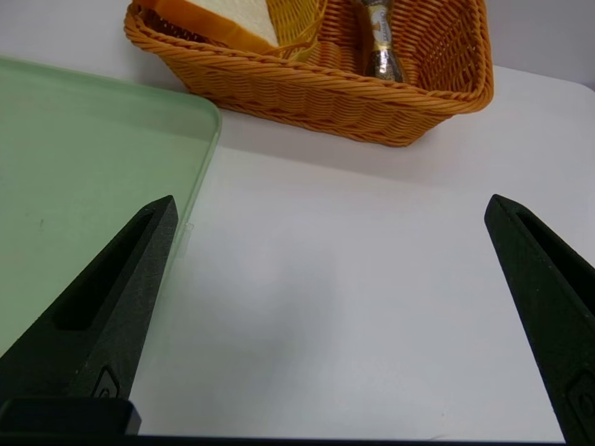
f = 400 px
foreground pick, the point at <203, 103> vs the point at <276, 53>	point at <276, 53>
